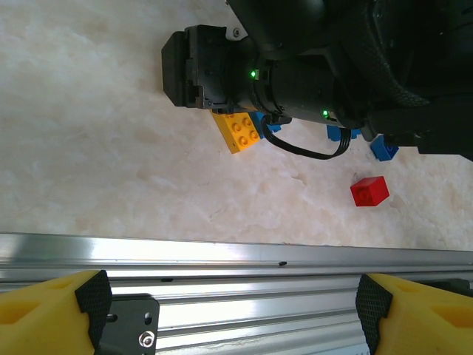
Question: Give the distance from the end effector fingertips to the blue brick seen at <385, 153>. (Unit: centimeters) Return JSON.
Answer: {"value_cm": 43}

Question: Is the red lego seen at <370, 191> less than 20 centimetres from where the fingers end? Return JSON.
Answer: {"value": false}

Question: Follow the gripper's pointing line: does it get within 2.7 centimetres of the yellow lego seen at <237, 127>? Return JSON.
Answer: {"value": true}

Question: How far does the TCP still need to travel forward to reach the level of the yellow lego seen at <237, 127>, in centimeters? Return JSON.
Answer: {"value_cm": 24}

